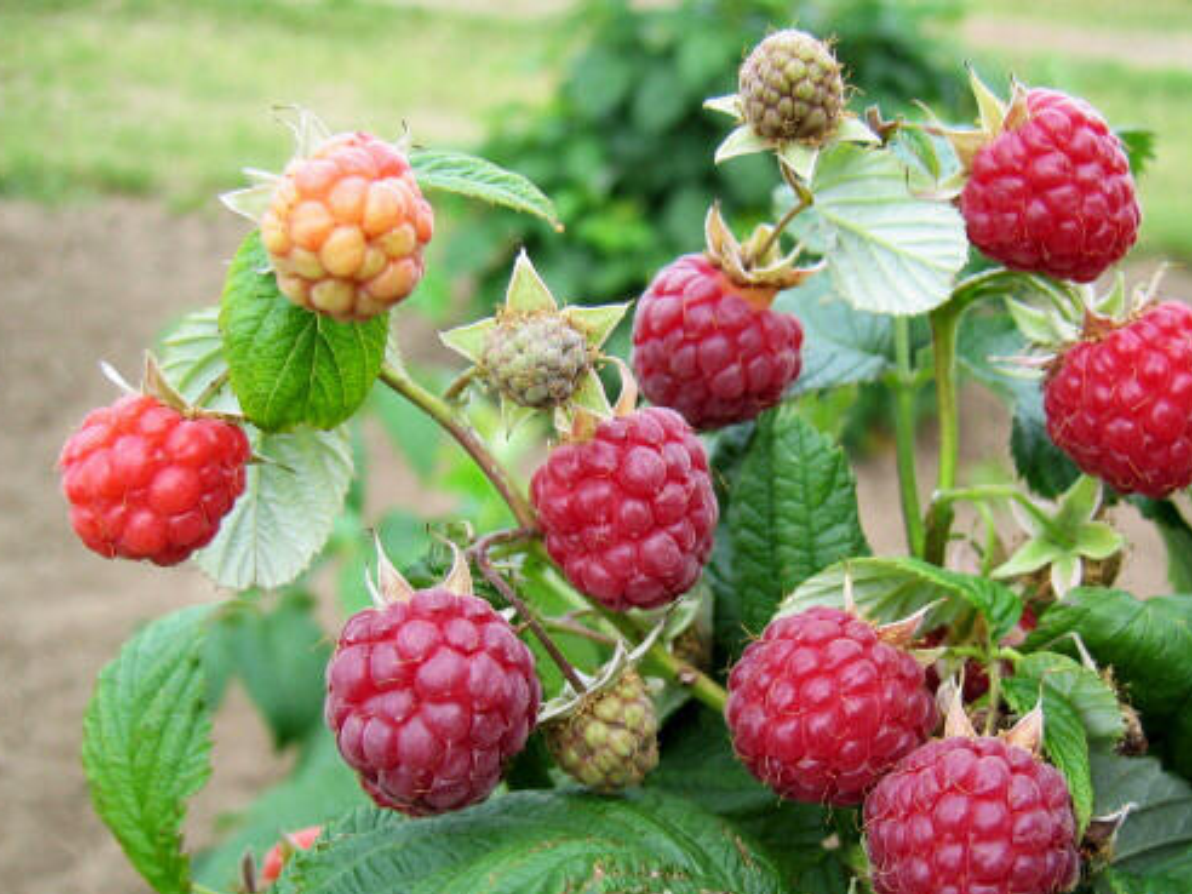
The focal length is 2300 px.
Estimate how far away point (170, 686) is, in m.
0.286
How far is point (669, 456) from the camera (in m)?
0.240
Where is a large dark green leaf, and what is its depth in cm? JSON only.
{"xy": [485, 890], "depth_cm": 22.6}
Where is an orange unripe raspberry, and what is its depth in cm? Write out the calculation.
Pixel: (347, 228)
Edges: (335, 318), (359, 134)
Size in the image = √((359 - 335)² + (318 - 134)²) = 186 px
Physical size ≈ 1.8 cm
Depth = focal length × physical size / size in the image = 2300 × 1.8 / 186 = 22.3 cm
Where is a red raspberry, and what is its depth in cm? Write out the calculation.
Pixel: (430, 701)
Edges: (413, 815), (449, 592)
Size in the image = √((449 - 413)² + (815 - 592)²) = 226 px
Physical size ≈ 2.2 cm
Depth = focal length × physical size / size in the image = 2300 × 2.2 / 226 = 22.4 cm
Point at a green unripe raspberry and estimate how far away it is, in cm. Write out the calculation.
Pixel: (609, 737)
Edges: (572, 778), (648, 691)
Size in the image = √((648 - 572)² + (778 - 691)²) = 116 px
Physical size ≈ 1.2 cm
Depth = focal length × physical size / size in the image = 2300 × 1.2 / 116 = 23.8 cm
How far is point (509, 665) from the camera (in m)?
0.230
